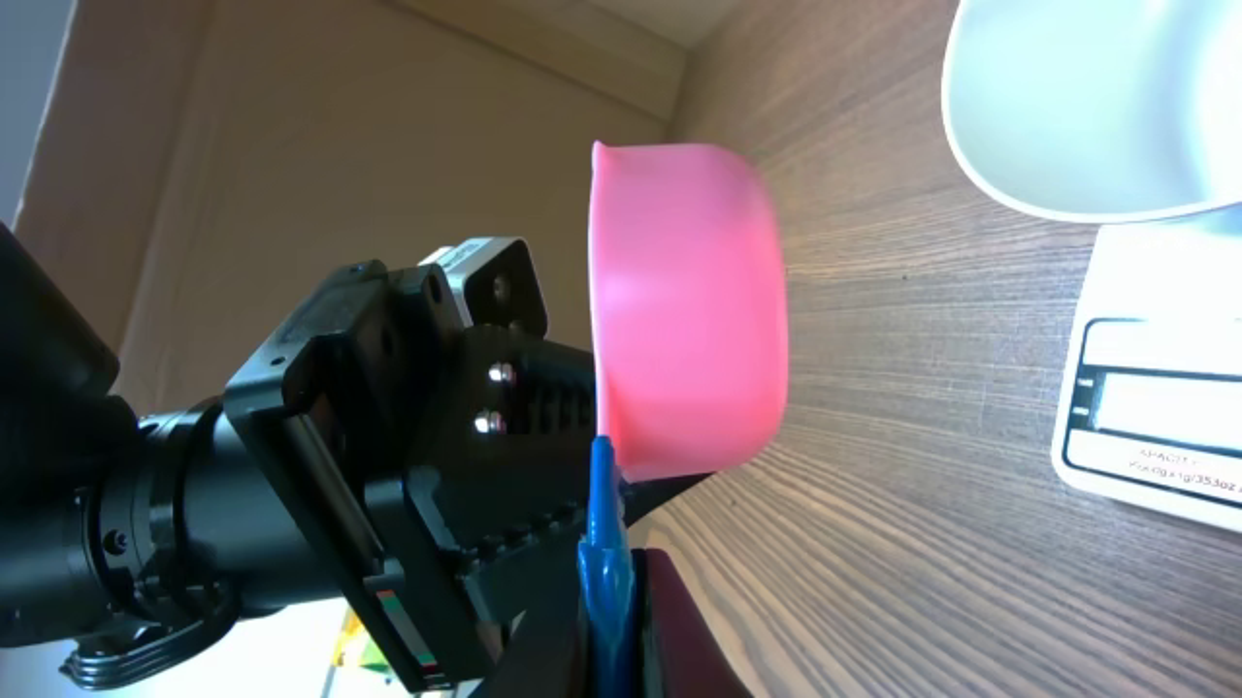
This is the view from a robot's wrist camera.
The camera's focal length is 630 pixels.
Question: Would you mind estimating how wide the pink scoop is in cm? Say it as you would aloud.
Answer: Three centimetres.

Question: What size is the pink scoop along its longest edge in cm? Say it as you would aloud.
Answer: Six centimetres.

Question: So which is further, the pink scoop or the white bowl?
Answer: The white bowl.

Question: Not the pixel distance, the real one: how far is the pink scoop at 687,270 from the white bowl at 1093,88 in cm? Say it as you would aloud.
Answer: Twenty centimetres.

